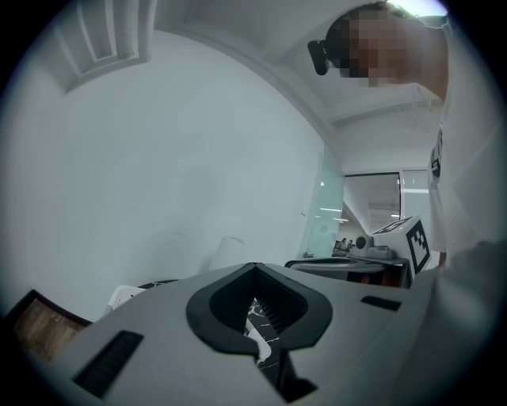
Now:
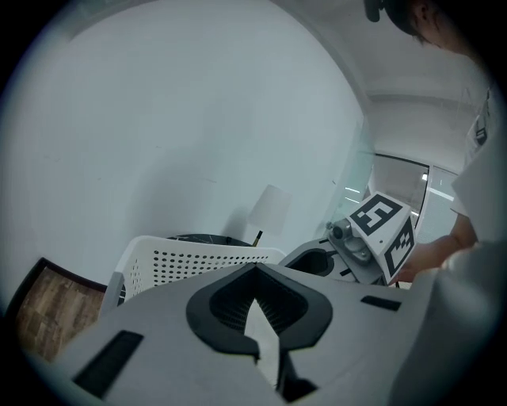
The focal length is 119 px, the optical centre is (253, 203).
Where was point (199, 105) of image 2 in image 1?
[164, 171]
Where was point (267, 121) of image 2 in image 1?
[225, 176]
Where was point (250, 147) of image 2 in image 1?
[212, 200]
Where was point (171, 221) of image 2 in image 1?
[150, 269]
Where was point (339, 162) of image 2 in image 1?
[305, 194]
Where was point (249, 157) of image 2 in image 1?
[211, 209]
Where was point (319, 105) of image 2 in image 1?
[275, 148]
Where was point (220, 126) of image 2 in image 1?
[184, 187]
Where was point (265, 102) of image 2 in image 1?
[222, 159]
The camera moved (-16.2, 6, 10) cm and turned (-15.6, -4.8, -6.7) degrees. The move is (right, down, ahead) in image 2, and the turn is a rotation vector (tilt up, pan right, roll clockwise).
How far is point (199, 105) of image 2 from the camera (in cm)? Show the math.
Same point in image 1: (164, 171)
Lens distortion: too large to triangulate
Estimated depth ≈ 40.9 cm
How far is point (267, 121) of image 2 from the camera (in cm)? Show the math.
Same point in image 1: (225, 176)
Lens distortion: too large to triangulate
Estimated depth ≈ 57.1 cm
